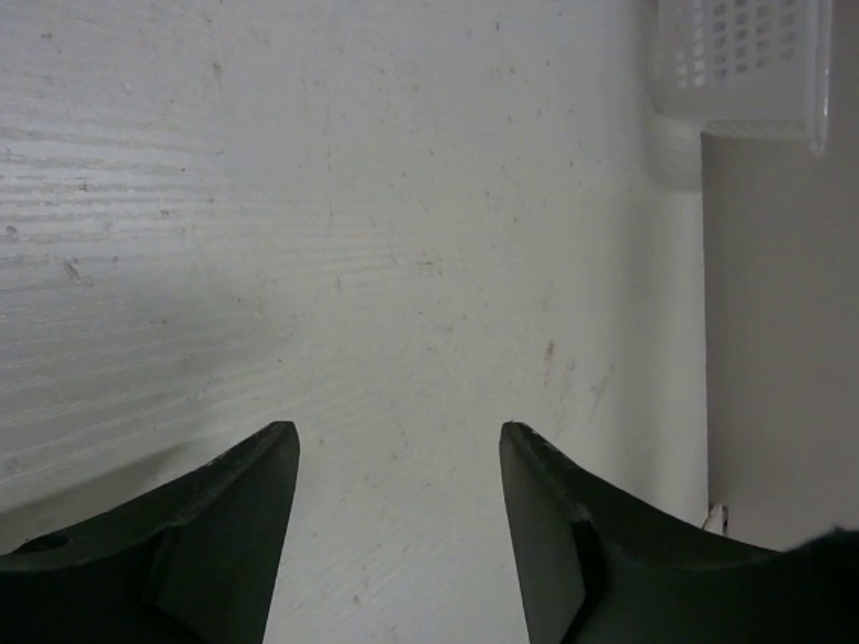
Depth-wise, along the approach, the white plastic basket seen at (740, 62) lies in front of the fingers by 33.8 centimeters.
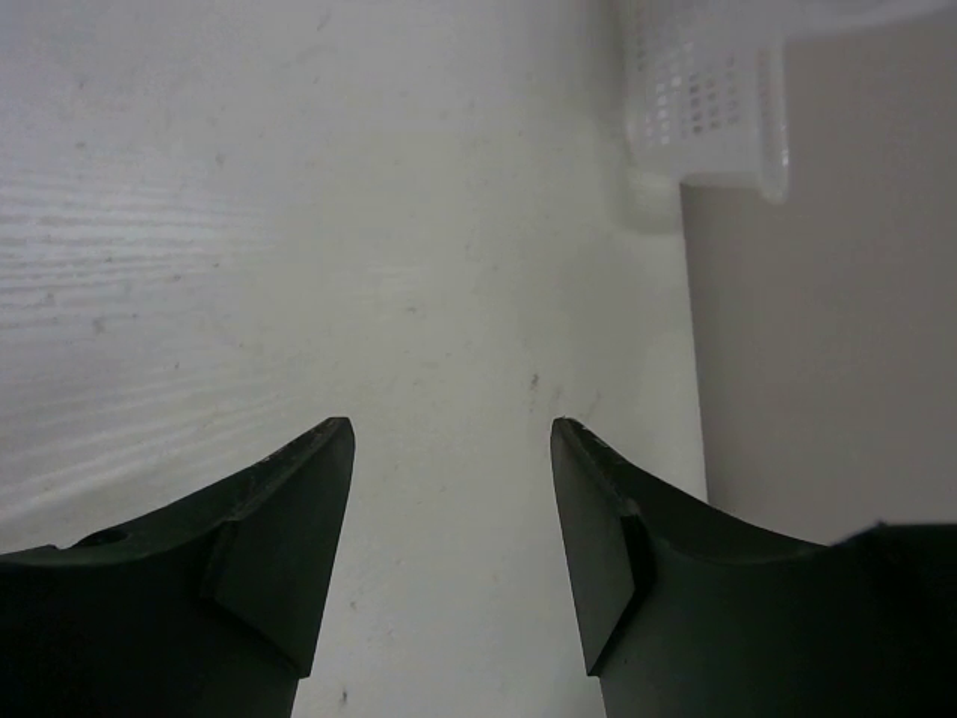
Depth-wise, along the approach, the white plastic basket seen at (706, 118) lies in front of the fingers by 35.4 centimeters.
